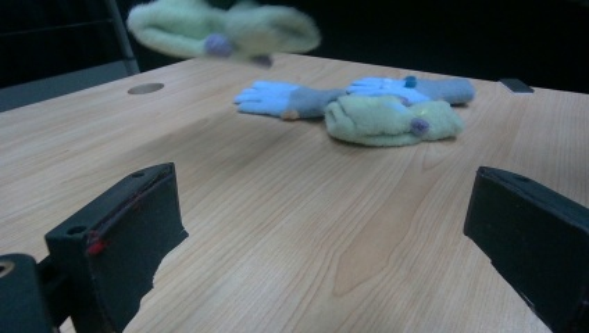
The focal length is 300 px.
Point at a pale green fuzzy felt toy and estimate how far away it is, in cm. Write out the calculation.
Location: (367, 121)
Opposite edges: (325, 120), (461, 120)
Apparent size = 461 - 325 = 136 px
True size ≈ 11.9 cm
Depth = focal length · true size / apparent size = 300 · 11.9 / 136 = 26.2 cm
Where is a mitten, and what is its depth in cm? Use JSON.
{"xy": [286, 100], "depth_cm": 32.6}
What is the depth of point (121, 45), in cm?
156.1
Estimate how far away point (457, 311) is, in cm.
13.2
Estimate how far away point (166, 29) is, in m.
0.19
